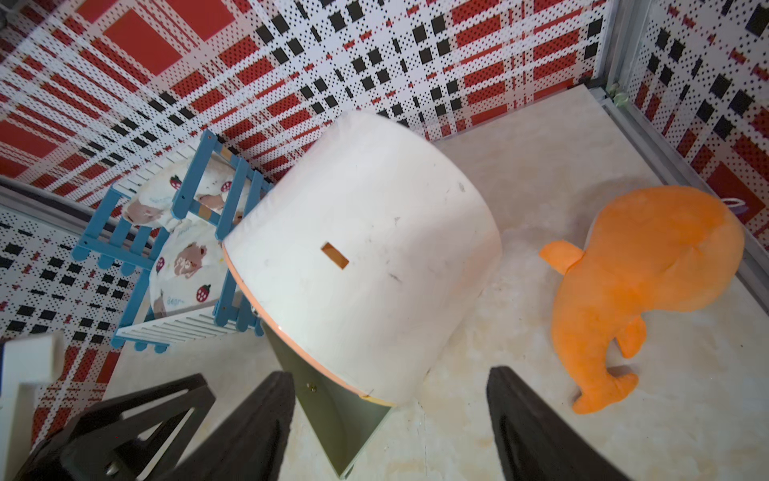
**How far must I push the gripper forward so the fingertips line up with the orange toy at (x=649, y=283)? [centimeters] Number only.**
14.1

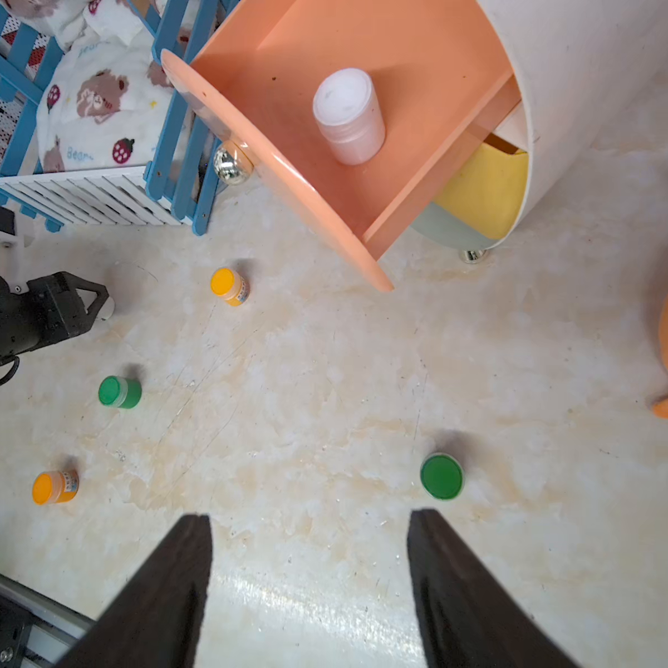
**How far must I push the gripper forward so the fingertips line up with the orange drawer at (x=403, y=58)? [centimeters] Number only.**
20.8

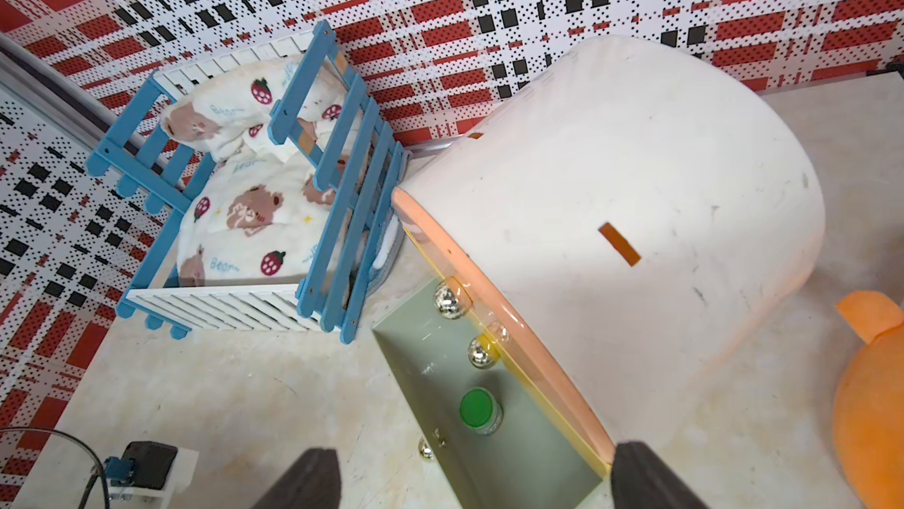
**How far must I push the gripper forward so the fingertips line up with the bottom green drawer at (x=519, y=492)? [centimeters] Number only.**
16.8

